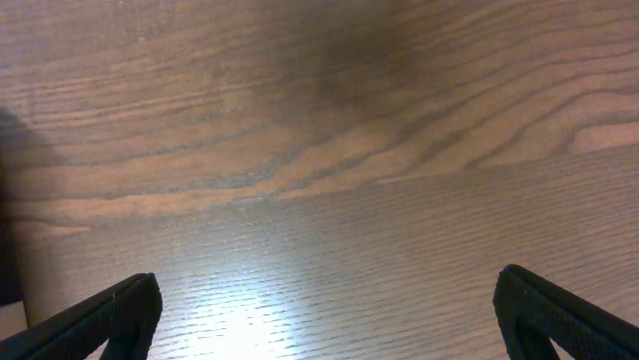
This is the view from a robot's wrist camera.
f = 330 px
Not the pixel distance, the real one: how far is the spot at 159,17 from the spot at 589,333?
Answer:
28.7 cm
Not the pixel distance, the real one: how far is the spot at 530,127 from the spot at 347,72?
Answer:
14.3 cm
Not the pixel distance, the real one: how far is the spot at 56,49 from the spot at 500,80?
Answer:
33.1 cm
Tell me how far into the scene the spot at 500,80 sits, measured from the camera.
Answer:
24.1 cm
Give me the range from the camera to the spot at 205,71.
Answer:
23.9 cm
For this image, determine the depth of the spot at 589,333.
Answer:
6.0 cm
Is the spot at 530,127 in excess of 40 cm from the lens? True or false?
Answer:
false
